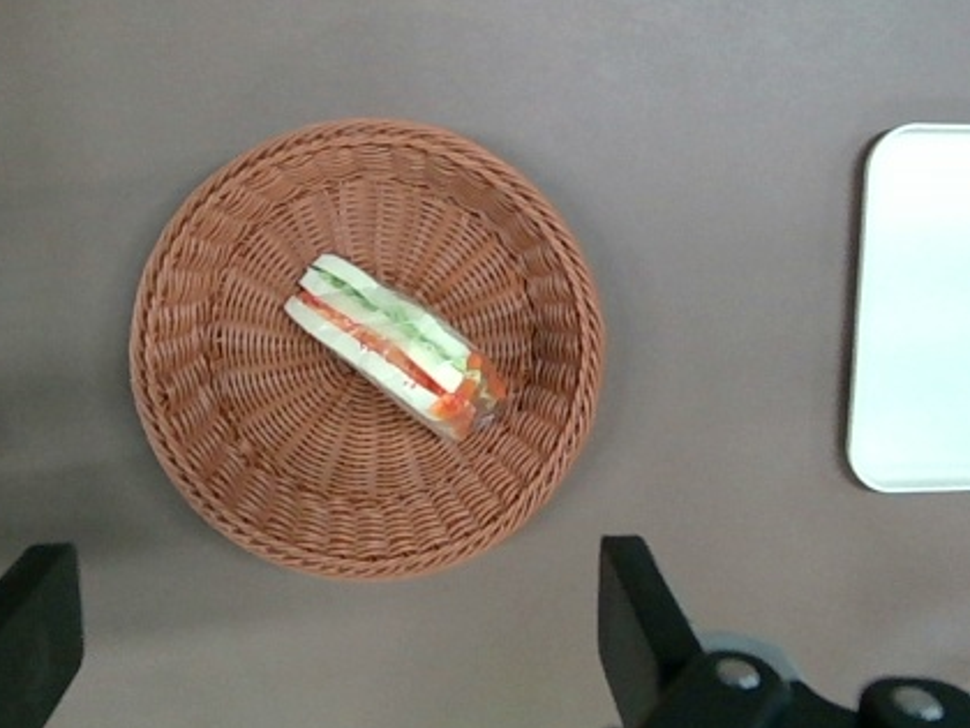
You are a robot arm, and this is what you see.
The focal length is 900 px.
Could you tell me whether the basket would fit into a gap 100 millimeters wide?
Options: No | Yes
No
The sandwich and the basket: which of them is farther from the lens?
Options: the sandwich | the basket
the basket
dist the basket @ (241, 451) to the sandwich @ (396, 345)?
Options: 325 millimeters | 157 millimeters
157 millimeters
